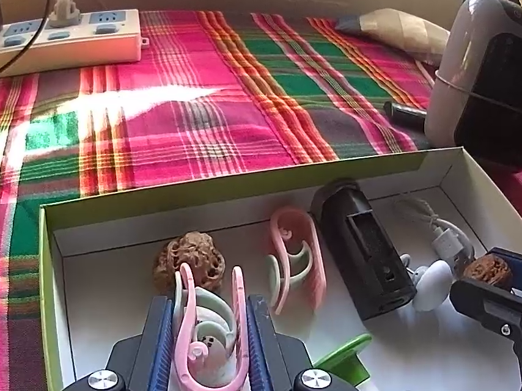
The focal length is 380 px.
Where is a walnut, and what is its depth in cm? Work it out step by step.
Pixel: (194, 249)
Endpoints: (155, 263), (224, 261)
Size in the image = √((224 − 155)² + (263 − 261)²) = 69 px
True size ≈ 2.7 cm
Depth = focal length × true size / size in the image = 380 × 2.7 / 69 = 14.9 cm
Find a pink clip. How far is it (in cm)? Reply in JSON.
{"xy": [292, 224], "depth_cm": 16.8}
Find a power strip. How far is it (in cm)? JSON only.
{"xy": [106, 36], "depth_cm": 28.0}
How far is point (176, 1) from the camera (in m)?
0.445
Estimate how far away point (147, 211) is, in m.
0.158
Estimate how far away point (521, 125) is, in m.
0.203
